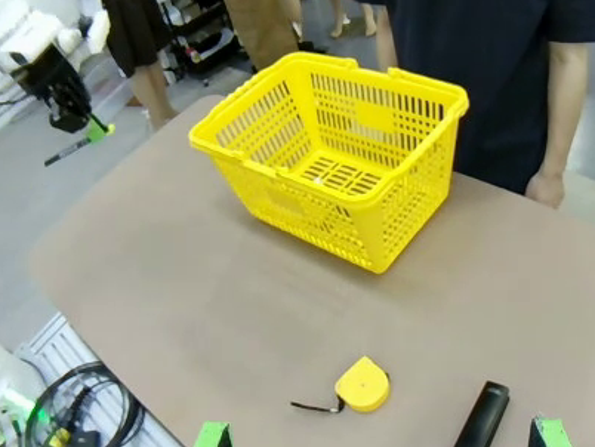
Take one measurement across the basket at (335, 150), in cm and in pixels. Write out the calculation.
Real size ≈ 27.7 cm
Edges: (286, 231), (363, 69)
Size in pixels = √((363 - 286)² + (231 - 69)²) = 179 px
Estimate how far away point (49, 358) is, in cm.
95.2
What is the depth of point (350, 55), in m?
3.041
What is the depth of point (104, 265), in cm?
89.1
